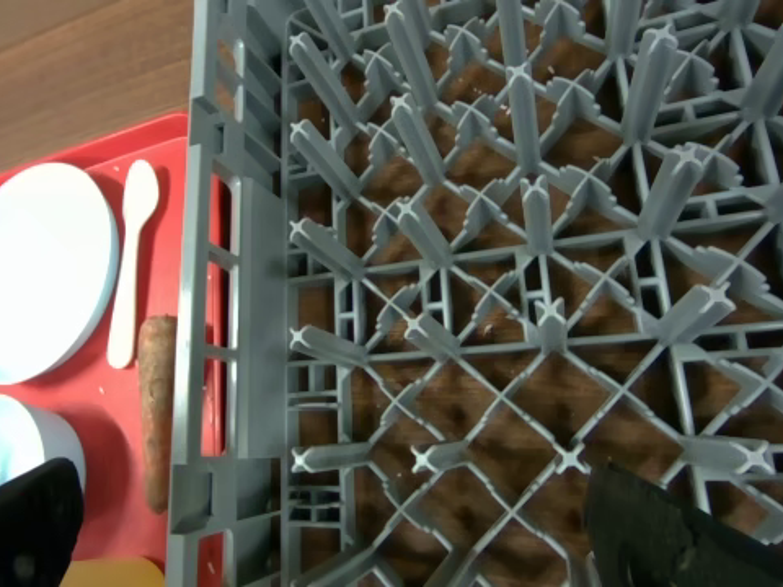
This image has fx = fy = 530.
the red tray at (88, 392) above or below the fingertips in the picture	above
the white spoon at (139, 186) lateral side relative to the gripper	left
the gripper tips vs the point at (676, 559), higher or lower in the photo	higher
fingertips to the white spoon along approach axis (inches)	13.1
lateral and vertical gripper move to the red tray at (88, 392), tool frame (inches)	left by 7.2 and down by 6.3
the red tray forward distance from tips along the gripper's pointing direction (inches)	9.9
